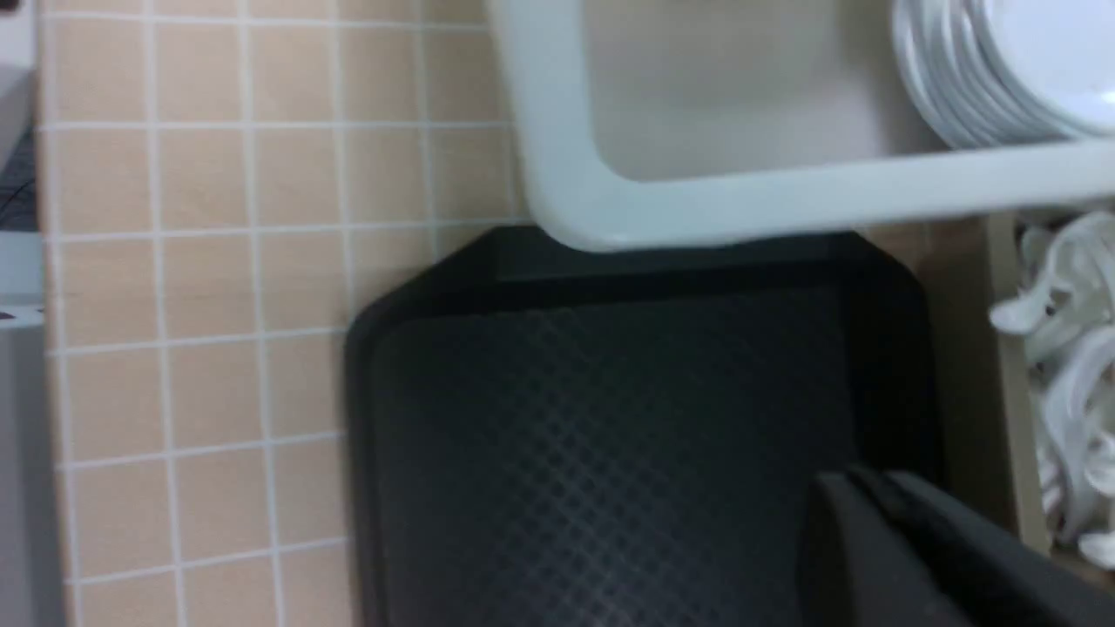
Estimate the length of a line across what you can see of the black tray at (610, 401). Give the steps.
Physical size: about 30.2 cm
Opposite edges: (349, 427), (936, 427)
Size in the image = 936 - 349 = 587 px
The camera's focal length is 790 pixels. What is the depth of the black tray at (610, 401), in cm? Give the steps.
Depth = focal length * physical size / size in the image = 790 * 30.2 / 587 = 40.6 cm
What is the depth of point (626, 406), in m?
0.394
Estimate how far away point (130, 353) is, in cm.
33.8
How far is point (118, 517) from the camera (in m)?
0.332
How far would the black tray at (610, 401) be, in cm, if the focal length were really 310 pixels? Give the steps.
Depth = focal length * physical size / size in the image = 310 * 30.2 / 587 = 15.9 cm
